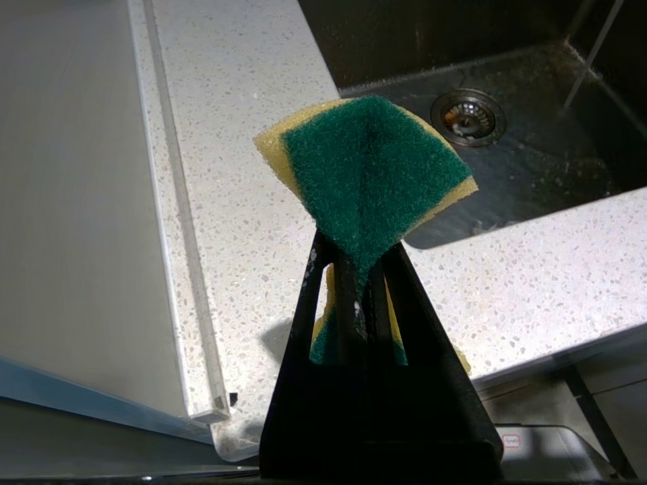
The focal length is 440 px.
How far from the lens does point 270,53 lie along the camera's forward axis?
0.42m

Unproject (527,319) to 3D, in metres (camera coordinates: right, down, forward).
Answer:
(0.136, 0.052, 0.291)

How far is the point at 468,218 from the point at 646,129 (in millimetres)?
274

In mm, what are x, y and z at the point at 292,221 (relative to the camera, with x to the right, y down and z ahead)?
(-24, -16, 331)

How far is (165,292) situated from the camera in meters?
0.26

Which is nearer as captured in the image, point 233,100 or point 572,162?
point 233,100

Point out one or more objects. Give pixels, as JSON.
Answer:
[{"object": "yellow-and-green sponge", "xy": [366, 168]}]

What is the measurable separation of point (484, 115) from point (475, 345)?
0.50m

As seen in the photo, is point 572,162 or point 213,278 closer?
point 213,278

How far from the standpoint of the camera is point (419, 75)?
706 mm

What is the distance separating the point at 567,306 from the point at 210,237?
256 millimetres

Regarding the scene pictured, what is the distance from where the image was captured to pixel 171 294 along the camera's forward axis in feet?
0.87

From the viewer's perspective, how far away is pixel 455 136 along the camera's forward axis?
2.169 ft

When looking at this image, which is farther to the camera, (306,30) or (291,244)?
(306,30)

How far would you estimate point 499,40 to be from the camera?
687 millimetres

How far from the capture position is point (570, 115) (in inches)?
26.15

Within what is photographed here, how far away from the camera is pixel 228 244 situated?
32.1 centimetres

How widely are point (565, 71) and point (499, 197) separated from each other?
0.870 feet
